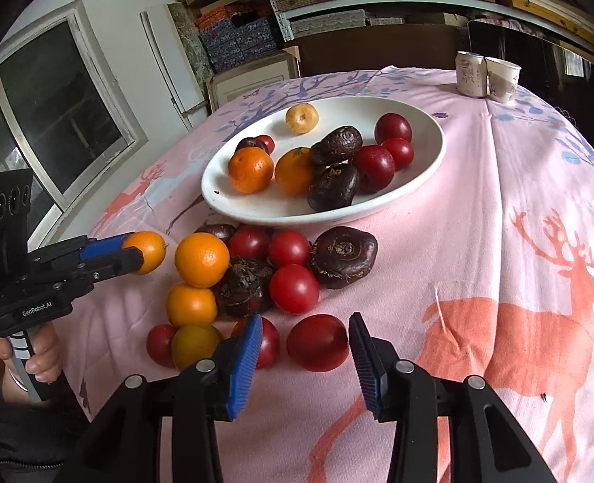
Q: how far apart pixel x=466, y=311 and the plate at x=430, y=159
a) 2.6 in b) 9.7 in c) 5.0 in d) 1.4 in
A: c)
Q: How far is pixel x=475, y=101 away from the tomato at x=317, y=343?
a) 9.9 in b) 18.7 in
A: b)
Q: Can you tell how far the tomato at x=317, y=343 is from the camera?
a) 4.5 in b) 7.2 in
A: a)
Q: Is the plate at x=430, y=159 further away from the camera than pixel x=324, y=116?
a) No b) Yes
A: a)
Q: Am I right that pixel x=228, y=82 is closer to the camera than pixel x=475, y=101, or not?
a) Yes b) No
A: b)
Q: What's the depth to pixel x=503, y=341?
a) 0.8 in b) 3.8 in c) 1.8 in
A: b)
